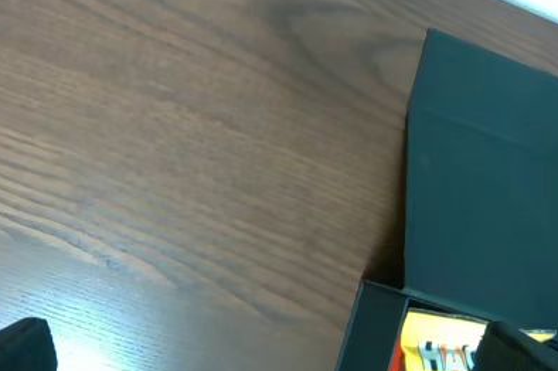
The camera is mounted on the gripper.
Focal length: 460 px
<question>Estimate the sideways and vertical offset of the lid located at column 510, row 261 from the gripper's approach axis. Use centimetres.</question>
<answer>Move the gripper 19.7 centimetres right and 14.3 centimetres down.</answer>
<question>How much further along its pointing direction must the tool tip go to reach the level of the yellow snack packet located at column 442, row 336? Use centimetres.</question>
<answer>Roughly 18.2 centimetres ahead of the tips.</answer>
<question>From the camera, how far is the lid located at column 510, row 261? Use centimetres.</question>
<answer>Somewhere near 36.1 centimetres.</answer>
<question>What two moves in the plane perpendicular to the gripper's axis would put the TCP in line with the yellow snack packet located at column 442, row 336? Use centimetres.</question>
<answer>Shift 13.3 centimetres right and 17.8 centimetres down.</answer>
